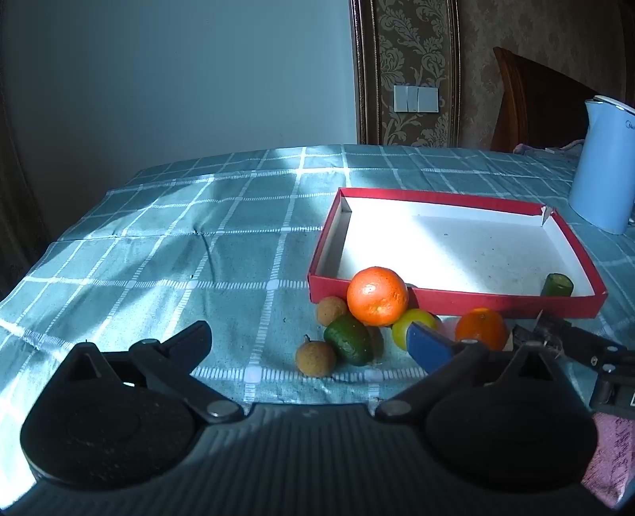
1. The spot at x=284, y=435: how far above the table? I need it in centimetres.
Measured up from the table, the spot at x=284, y=435 is at 13.3 centimetres.
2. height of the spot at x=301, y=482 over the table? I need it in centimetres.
The spot at x=301, y=482 is 13.8 centimetres above the table.
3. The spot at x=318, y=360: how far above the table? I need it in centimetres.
Relative to the table, the height of the spot at x=318, y=360 is 2.1 centimetres.
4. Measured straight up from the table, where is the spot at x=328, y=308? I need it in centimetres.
Relative to the table, the height of the spot at x=328, y=308 is 2.0 centimetres.
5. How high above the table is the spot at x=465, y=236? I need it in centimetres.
The spot at x=465, y=236 is 0.0 centimetres above the table.
